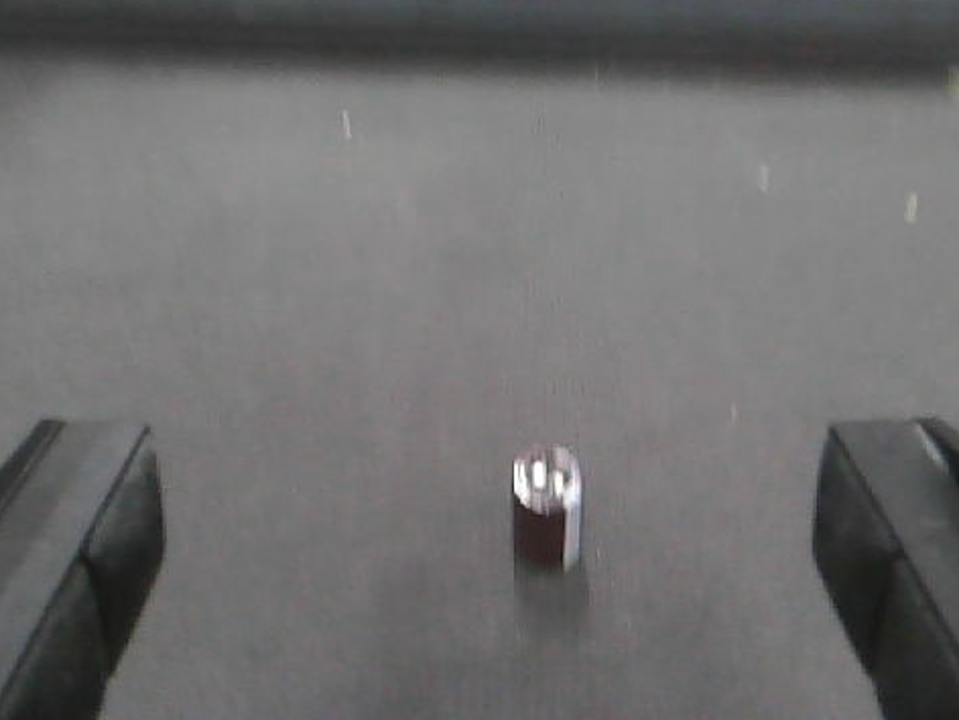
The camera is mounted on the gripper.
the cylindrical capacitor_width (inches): 1.1
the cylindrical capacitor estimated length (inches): 2.0
